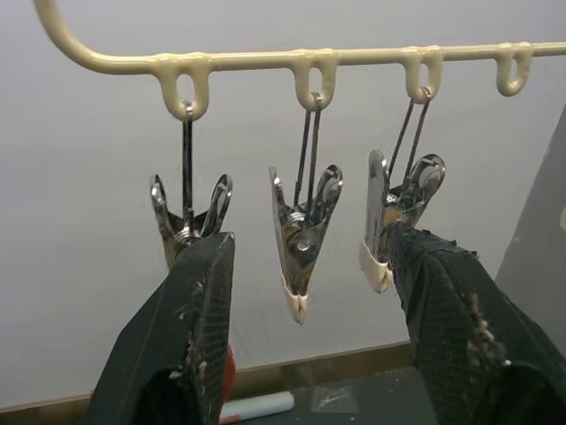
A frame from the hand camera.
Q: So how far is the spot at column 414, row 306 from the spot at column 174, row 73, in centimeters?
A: 12.3 cm
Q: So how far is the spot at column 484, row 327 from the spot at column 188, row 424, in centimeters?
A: 5.0 cm
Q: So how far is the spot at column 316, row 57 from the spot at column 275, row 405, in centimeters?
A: 99.4 cm
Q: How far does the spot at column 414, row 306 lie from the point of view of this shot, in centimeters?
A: 8.7 cm
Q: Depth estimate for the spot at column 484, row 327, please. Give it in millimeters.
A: 64 mm
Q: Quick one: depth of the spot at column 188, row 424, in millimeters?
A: 64 mm
